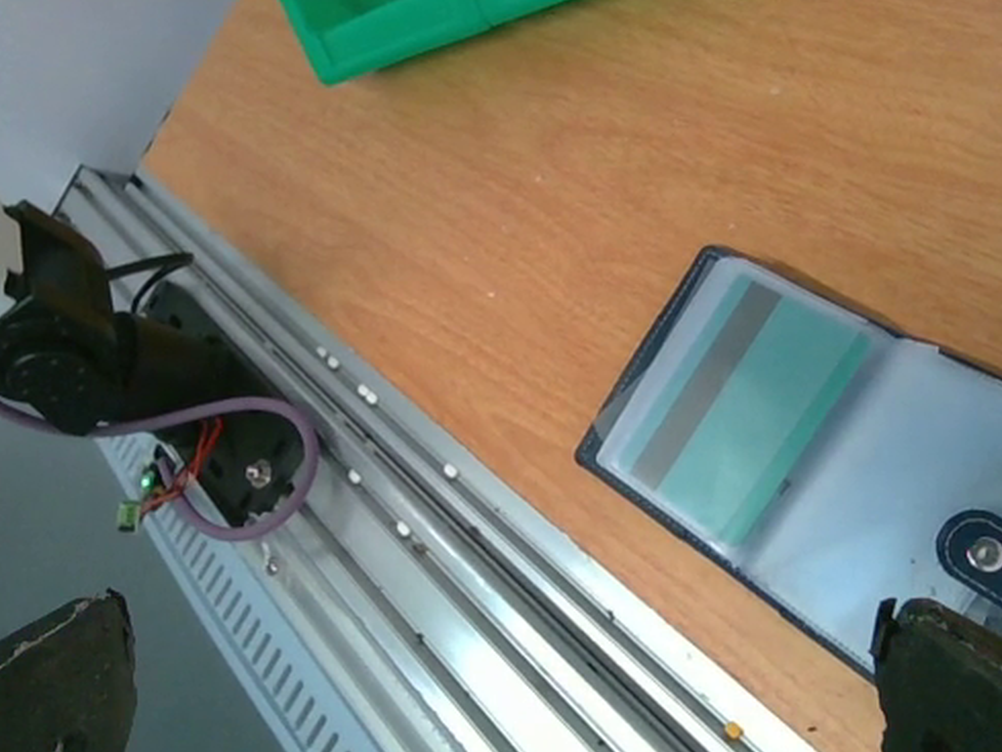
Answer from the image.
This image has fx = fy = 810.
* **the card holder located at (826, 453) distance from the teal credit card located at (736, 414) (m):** 0.033
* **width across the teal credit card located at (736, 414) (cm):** 5.3
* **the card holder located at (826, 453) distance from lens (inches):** 10.6
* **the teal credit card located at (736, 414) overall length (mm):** 87
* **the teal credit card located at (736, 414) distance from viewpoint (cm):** 28.7
